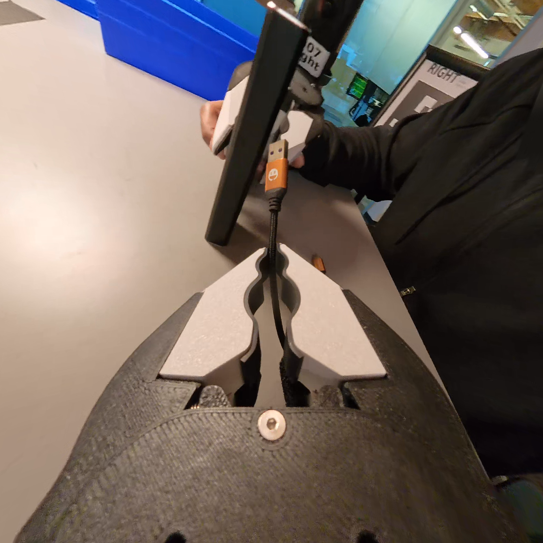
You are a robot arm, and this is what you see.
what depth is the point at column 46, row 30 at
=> 35.2 cm
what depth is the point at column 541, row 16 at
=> 142.6 cm
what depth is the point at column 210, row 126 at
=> 23.6 cm
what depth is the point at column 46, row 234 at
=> 16.7 cm
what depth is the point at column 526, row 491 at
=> 31.2 cm
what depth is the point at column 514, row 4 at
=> 307.9 cm
